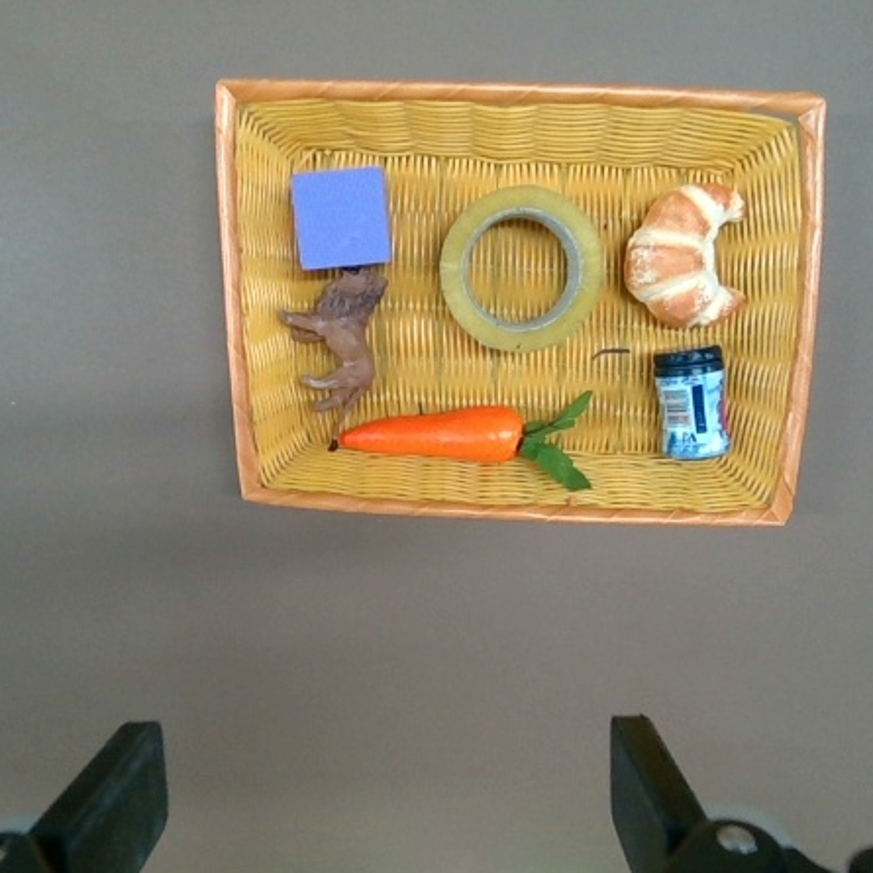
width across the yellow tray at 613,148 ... 395 millimeters
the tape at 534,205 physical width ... 112 millimeters
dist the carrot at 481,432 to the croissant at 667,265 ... 173 millimeters
